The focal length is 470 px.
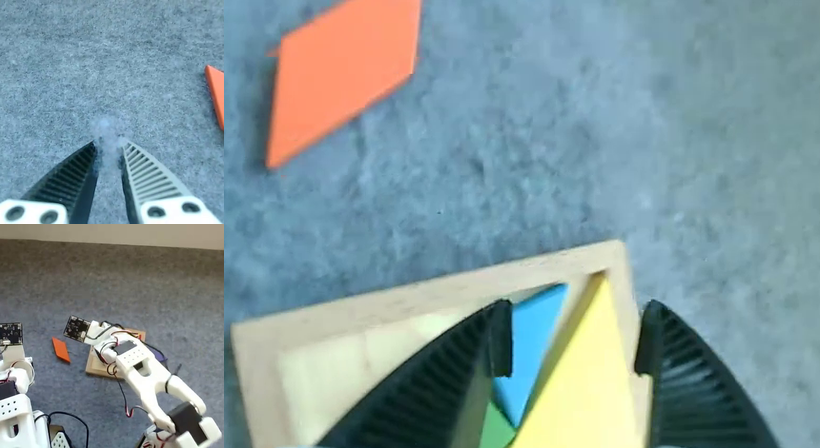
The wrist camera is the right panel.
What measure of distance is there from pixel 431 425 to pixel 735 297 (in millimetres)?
152

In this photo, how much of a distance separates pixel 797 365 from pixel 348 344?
186mm

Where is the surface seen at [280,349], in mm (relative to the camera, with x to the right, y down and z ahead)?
(-63, 33, 128)

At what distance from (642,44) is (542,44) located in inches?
1.70

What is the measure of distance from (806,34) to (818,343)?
0.143 m

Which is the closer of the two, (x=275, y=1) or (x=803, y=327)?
(x=275, y=1)

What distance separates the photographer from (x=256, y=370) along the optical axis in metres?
0.126

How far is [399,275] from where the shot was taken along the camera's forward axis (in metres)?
0.147

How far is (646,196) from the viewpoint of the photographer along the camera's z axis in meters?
0.180

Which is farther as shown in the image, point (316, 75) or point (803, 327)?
point (803, 327)

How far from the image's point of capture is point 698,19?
0.193 m

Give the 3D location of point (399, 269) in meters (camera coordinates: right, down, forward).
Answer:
(-0.037, 0.014, 0.147)

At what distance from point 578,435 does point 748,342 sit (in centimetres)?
8.9

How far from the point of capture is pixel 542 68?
0.166 meters

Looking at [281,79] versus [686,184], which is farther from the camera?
[686,184]

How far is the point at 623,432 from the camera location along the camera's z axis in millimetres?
161

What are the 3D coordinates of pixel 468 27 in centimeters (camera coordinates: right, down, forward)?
(-1.7, -6.4, 15.7)

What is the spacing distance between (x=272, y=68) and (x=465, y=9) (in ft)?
0.199

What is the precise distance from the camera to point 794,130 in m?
0.211

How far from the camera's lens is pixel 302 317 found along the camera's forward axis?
0.130 meters

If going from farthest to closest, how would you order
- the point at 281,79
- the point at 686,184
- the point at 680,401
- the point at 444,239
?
the point at 686,184, the point at 444,239, the point at 281,79, the point at 680,401

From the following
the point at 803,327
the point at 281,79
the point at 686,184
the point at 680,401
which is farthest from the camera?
the point at 803,327

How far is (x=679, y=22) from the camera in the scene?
18.9cm
